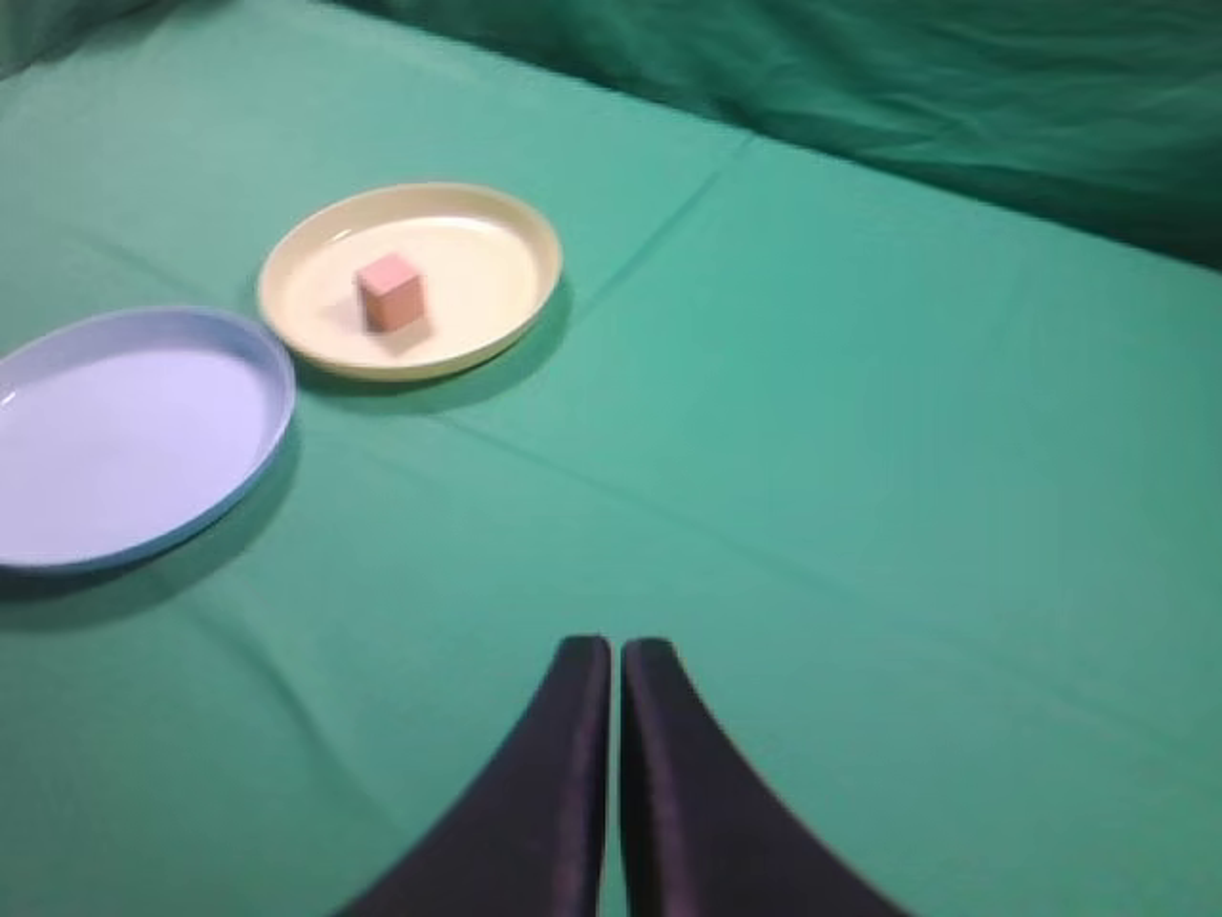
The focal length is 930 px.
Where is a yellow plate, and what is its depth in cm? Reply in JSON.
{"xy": [485, 253], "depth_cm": 64.0}
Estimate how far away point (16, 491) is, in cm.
49.6
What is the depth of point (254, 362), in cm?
55.7
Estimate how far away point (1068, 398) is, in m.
0.54
